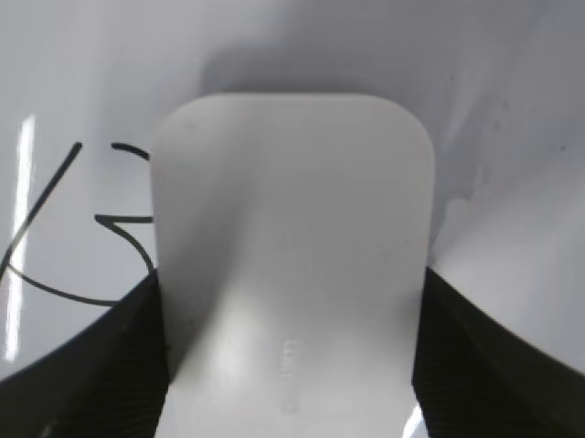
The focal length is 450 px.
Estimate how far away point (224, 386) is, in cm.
11.4
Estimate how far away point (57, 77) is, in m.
0.135
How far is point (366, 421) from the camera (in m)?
0.118
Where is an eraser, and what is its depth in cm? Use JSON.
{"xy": [290, 275], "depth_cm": 10.7}
